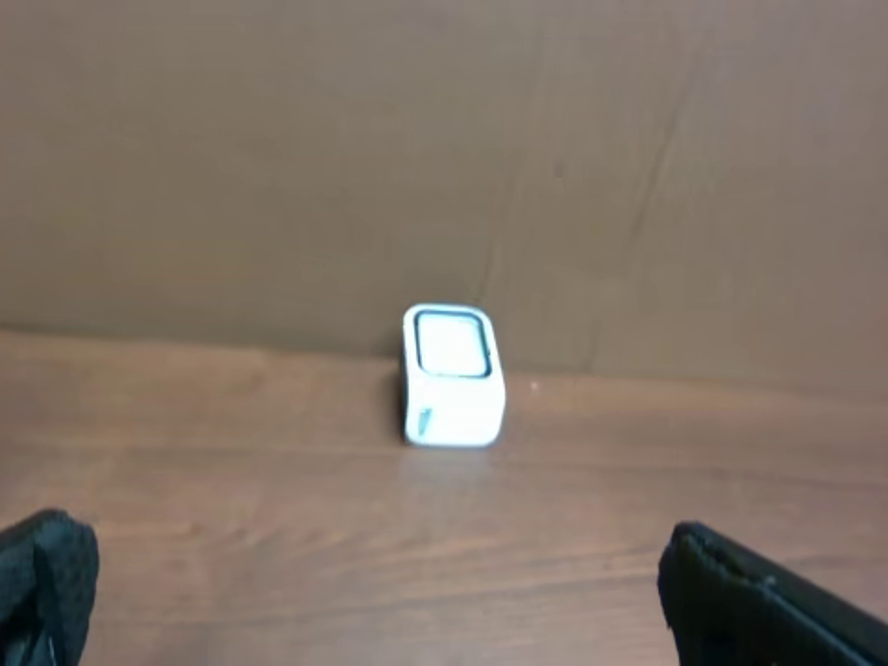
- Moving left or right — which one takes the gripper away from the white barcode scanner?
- left
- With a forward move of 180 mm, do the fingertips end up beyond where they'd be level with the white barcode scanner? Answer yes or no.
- no
